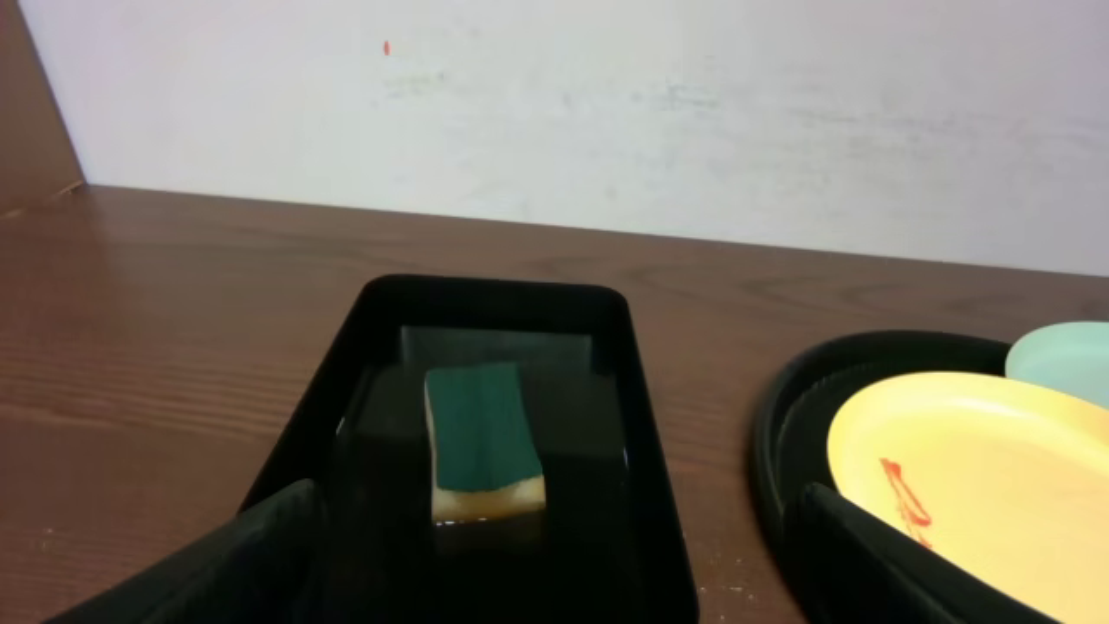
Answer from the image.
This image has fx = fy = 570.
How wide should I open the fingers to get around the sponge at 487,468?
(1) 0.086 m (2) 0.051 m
(2) 0.051 m

